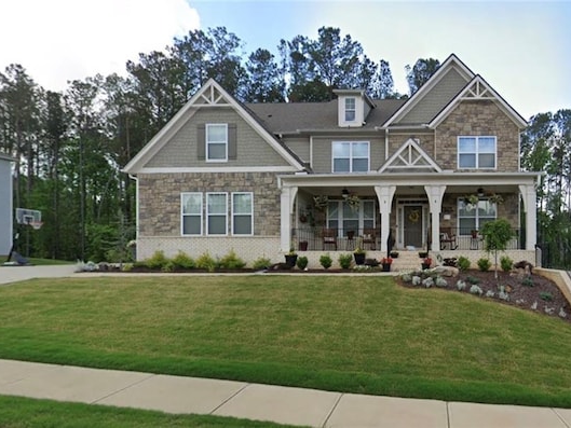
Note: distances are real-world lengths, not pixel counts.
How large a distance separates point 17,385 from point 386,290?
26.7 feet

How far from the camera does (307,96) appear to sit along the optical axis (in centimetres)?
4100

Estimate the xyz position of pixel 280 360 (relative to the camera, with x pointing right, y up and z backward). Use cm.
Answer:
(-8, -230, -754)

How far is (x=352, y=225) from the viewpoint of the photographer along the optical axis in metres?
20.6

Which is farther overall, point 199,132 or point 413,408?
point 199,132

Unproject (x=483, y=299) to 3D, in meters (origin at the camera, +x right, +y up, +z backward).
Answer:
(4.78, -2.06, -11.53)

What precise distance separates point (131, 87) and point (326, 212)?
25115 mm

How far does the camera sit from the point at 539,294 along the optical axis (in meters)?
12.4

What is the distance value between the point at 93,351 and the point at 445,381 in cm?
550

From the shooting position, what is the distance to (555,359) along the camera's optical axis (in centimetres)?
794

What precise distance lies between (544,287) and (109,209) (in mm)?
37137

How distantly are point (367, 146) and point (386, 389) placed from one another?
52.0ft

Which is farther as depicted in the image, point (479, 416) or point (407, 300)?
point (407, 300)

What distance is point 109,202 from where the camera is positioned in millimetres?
42540

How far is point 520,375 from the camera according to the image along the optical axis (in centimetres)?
710

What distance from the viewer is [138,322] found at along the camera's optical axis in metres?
9.56

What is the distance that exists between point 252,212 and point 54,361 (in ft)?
38.3

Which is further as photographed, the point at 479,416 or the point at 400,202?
the point at 400,202

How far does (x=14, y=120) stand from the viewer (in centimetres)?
4101

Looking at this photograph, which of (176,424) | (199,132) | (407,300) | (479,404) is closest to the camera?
(176,424)

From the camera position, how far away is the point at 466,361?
297 inches

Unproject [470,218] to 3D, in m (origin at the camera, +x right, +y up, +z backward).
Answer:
(7.63, -0.18, -19.70)

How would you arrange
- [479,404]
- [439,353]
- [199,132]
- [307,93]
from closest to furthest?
[479,404]
[439,353]
[199,132]
[307,93]
